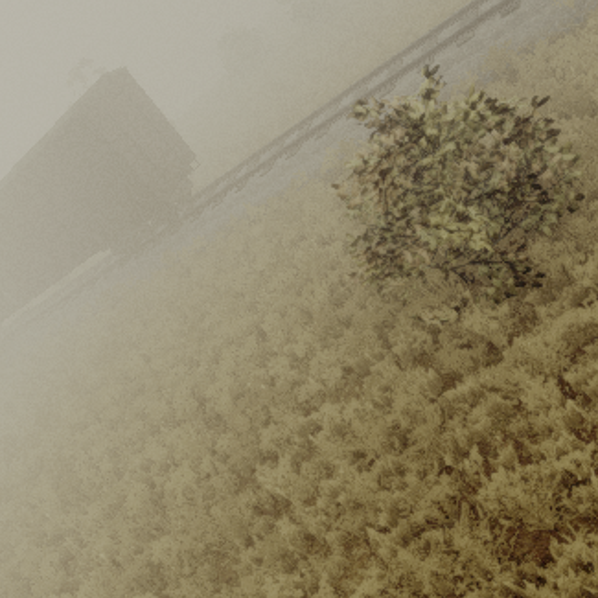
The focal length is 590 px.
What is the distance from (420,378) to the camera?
777 centimetres

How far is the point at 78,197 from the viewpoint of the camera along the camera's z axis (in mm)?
20125

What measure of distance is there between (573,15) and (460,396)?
9.62 m

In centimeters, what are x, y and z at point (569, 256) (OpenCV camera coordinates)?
(334, -45, 808)

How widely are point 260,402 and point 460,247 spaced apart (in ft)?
12.3

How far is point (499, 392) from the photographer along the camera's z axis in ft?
23.1

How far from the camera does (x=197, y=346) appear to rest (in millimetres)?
13294

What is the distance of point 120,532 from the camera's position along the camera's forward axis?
8937 mm

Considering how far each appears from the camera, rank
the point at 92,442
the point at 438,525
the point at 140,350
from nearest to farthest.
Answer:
the point at 438,525 < the point at 92,442 < the point at 140,350

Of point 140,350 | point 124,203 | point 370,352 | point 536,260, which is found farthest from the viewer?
point 124,203

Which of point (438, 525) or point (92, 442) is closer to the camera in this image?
point (438, 525)

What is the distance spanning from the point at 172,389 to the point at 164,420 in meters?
0.95

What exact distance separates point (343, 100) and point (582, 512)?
52.2 feet

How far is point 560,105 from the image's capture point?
10976 mm

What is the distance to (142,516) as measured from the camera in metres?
9.44

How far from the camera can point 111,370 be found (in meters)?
14.9

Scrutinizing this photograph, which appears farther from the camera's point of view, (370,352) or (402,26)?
(402,26)

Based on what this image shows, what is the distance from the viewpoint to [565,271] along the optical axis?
8103mm

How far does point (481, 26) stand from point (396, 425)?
457 inches

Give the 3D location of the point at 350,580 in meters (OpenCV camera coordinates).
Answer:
(0.59, 3.22, 6.41)

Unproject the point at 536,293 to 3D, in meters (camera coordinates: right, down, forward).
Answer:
(2.95, 0.00, 8.00)

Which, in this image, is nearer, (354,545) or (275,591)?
(275,591)
